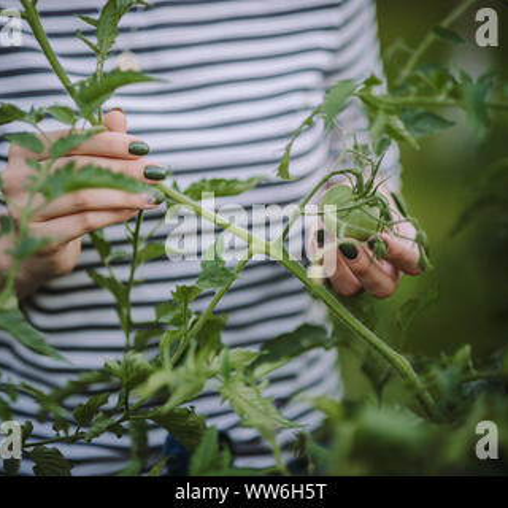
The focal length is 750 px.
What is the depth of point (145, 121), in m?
0.804
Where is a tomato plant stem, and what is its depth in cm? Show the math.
Location: (316, 292)
Endpoints: (161, 184), (437, 413)
Size in the image = √((437 - 161)² + (413 - 184)²) = 359 px
Actual size ≈ 23.2 cm
Depth = focal length × actual size / size in the image = 750 × 23.2 / 359 = 48.5 cm
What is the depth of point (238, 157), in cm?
84.3
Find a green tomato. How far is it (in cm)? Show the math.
Location: (350, 216)
Endpoints: (323, 197), (377, 232)
Size in the image = √((377 - 323)² + (232 - 197)²) = 64 px
Actual size ≈ 4.9 cm
Depth = focal length × actual size / size in the image = 750 × 4.9 / 64 = 57.4 cm
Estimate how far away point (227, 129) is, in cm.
85.3
